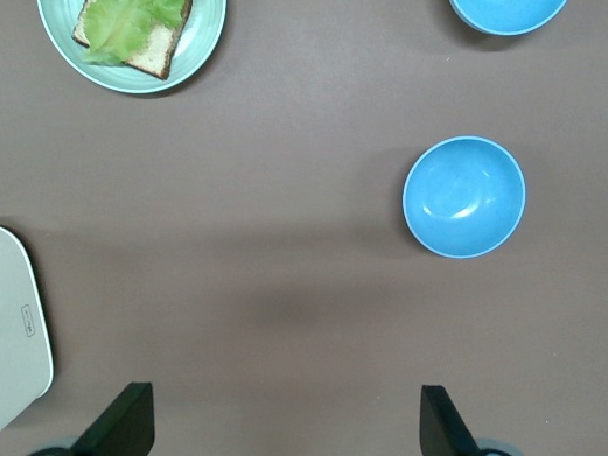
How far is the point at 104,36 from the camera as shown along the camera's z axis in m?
0.477

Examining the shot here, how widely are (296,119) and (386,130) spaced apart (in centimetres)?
10.5

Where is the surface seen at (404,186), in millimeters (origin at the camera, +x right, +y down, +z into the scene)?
(120, -50, 538)

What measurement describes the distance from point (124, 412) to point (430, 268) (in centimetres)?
47.1

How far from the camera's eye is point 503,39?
19.68 inches

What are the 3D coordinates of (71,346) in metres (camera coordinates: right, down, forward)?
(-0.297, 0.152, 0.585)

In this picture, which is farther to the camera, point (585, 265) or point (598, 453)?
point (598, 453)

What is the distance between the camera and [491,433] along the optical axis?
23.52 inches

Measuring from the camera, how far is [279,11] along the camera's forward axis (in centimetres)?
50.0

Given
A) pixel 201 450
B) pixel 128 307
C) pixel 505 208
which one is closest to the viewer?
pixel 505 208

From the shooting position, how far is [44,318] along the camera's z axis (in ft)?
1.896

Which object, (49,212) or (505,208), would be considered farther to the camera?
(49,212)

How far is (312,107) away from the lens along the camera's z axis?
520mm

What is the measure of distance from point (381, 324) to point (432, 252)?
0.112 meters

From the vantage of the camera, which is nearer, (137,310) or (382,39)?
(382,39)

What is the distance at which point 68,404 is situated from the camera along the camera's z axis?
60.2cm

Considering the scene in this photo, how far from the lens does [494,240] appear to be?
0.492 metres

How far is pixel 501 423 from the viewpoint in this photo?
59.4cm

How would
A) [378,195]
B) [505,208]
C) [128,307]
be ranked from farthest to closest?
[128,307] → [378,195] → [505,208]

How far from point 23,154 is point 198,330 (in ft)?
0.969

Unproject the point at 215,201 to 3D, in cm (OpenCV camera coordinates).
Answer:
(-10.5, -3.2, 54.3)

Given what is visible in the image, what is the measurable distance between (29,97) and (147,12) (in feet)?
0.581

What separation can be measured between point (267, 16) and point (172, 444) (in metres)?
0.555
